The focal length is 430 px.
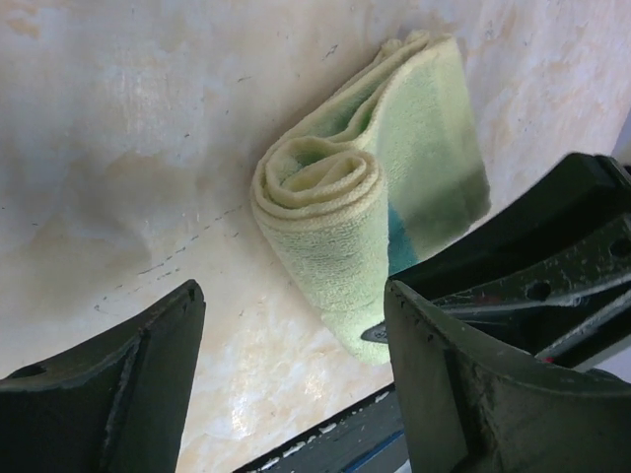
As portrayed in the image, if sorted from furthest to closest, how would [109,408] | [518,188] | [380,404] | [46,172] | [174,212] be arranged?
[518,188]
[380,404]
[174,212]
[46,172]
[109,408]

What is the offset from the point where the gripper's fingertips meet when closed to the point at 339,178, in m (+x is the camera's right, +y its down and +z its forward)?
(0.017, -0.041, 0.010)

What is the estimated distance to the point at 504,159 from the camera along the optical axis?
354 mm

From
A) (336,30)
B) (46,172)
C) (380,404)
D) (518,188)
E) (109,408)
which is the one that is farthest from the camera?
(518,188)

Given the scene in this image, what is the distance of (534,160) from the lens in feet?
1.332

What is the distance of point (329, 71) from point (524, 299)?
12.6 centimetres

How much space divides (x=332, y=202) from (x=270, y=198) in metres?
0.026

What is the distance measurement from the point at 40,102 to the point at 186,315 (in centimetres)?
7.3

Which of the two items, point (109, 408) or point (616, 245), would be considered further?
point (616, 245)

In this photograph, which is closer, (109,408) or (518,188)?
(109,408)

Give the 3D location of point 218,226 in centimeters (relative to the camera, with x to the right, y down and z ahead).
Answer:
(-4.0, -0.4, 17.4)

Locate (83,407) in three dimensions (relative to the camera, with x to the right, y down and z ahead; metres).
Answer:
(-0.035, 0.026, 0.062)

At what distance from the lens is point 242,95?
0.524 feet

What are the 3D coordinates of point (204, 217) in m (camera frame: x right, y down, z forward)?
(-0.044, -0.008, 0.167)

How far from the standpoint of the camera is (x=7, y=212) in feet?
0.387

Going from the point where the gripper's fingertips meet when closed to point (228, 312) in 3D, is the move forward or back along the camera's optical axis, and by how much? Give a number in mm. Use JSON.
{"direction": "forward", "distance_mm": 46}

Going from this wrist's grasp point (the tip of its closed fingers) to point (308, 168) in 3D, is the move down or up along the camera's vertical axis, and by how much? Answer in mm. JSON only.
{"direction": "up", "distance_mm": 46}

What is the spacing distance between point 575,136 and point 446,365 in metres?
0.472

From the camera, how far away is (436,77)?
20.5 centimetres

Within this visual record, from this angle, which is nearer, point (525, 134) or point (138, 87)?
point (138, 87)

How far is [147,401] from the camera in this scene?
0.296ft

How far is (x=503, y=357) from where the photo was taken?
0.086m

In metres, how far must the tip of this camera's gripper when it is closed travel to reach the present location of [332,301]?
0.042

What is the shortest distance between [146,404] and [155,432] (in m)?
0.011

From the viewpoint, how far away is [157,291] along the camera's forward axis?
0.164 meters

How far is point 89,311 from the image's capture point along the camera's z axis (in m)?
0.147
